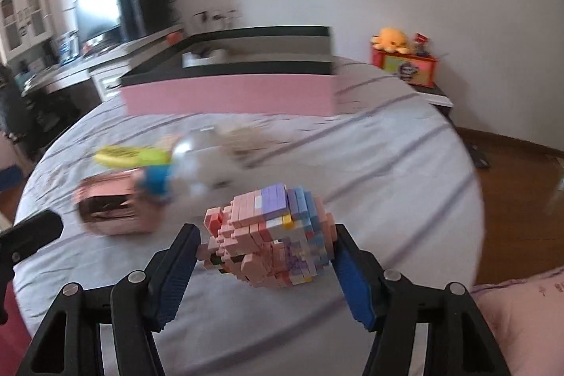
Which sits in front relative to the camera, the pastel brick model at pixel 274,236 or the yellow plush octopus at pixel 393,41? Tell me briefly.
The closer one is the pastel brick model.
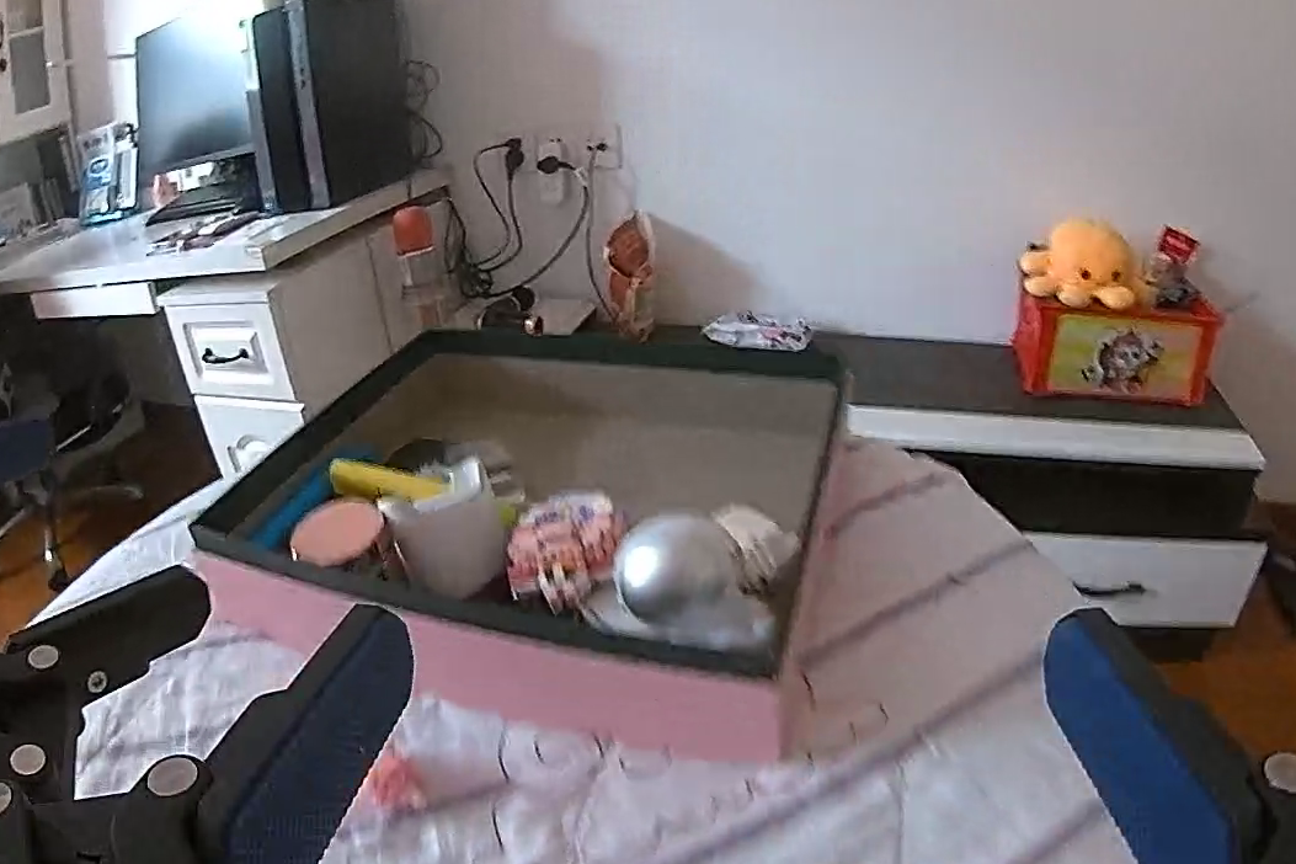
Which sits in front relative to the camera, the yellow plush octopus at pixel 1082,265 or the silver egg at pixel 678,559? Tell me briefly.
The closer one is the silver egg.
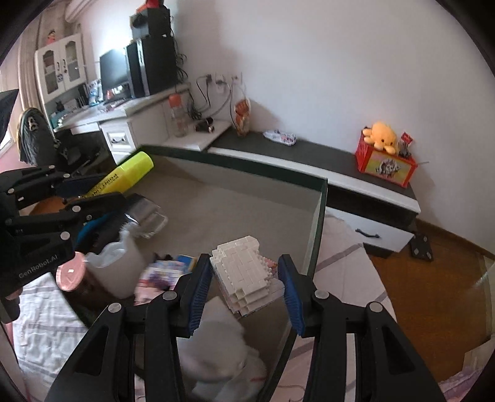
Which sits in front relative to the camera, the white block model at pixel 248,284 or the highlighter at pixel 126,175? Tell me briefly.
The closer one is the white block model.
